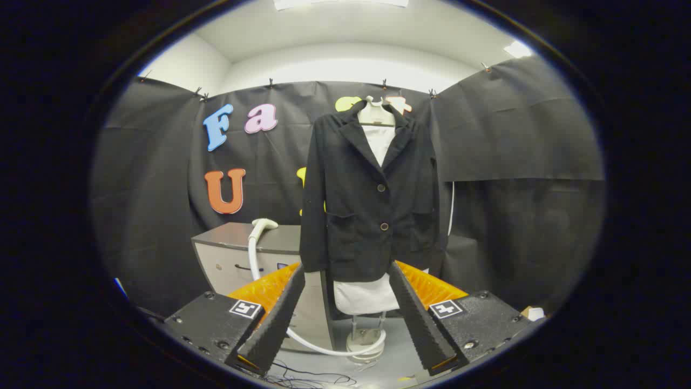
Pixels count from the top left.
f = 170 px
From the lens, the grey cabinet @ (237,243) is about 18.6 inches away.
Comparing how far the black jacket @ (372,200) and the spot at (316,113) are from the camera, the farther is the spot at (316,113).
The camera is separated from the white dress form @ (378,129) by 20.7 inches.
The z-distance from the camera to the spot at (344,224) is 18.7 inches.
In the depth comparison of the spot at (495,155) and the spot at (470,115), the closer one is the spot at (495,155).
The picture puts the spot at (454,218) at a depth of 42.0 inches.
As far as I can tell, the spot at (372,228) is 18.8 inches from the camera.
